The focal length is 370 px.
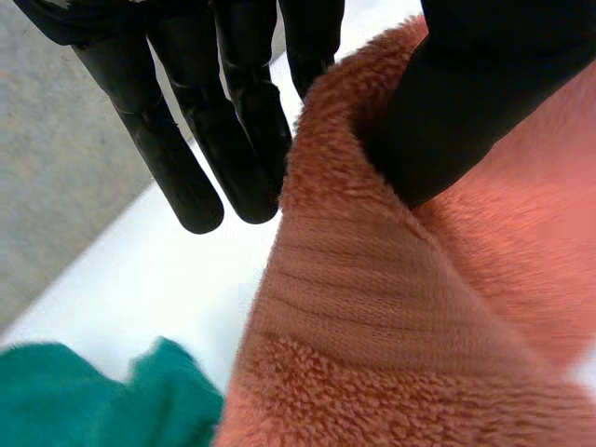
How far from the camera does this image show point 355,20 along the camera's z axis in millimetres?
616

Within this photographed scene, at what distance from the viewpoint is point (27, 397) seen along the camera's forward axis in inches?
10.45

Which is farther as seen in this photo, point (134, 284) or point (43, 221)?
point (43, 221)

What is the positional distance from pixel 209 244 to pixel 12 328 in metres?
0.376

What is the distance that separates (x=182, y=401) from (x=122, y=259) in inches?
12.82

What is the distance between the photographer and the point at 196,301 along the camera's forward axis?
0.367 metres

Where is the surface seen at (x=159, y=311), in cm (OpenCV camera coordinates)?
(-14.6, 8.9, 38.3)

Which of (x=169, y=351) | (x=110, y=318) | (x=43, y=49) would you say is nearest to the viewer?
(x=169, y=351)

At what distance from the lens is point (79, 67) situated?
1.756ft

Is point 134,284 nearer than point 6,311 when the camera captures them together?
Yes

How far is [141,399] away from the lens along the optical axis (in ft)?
0.773

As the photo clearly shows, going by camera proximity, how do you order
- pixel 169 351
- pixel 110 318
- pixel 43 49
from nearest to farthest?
pixel 169 351 < pixel 110 318 < pixel 43 49

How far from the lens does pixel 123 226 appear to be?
0.577 m

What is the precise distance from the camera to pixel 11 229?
531 mm

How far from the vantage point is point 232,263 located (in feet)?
1.248

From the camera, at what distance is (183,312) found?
36.6 centimetres

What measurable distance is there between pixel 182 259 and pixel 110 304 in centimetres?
11.1

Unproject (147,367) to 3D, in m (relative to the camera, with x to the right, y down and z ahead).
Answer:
(-0.115, 0.107, 0.276)

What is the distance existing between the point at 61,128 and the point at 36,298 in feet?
0.878

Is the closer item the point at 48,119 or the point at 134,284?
the point at 134,284

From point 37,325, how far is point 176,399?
39.9 centimetres

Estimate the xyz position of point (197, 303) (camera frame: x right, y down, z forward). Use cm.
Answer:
(-10.1, 7.6, 36.5)

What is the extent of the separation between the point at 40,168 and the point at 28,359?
346 mm
